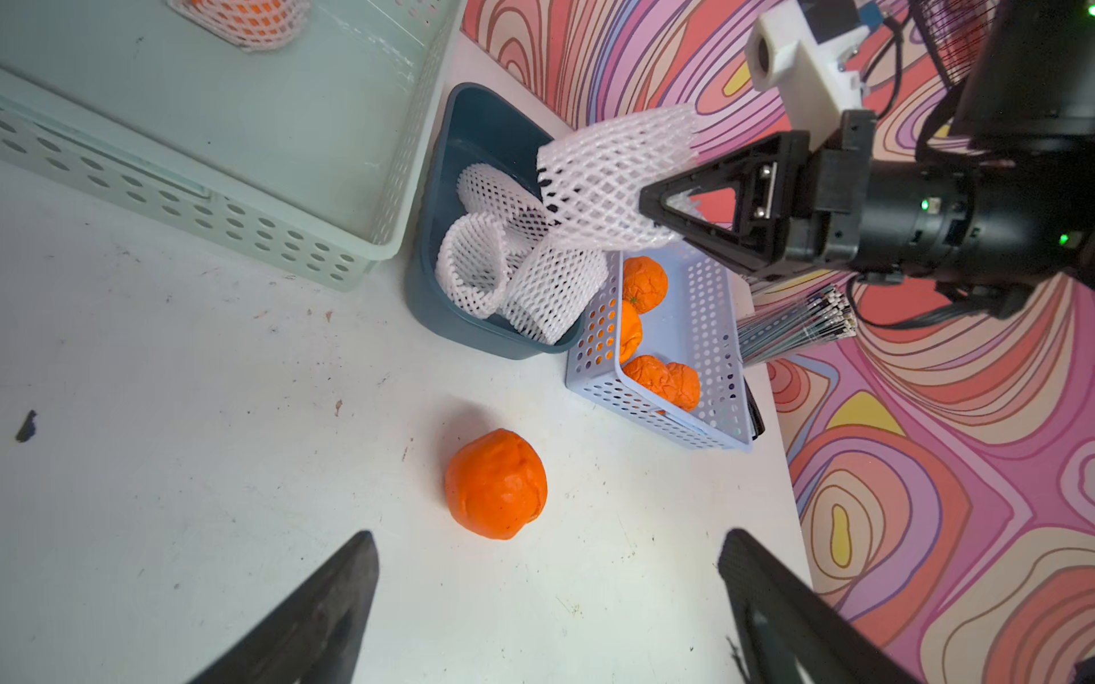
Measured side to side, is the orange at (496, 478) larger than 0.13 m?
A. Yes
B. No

B. No

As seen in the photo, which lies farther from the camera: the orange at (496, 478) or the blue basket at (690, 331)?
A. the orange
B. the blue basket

B. the blue basket

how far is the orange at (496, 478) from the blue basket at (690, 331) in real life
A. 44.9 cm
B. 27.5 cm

A. 44.9 cm

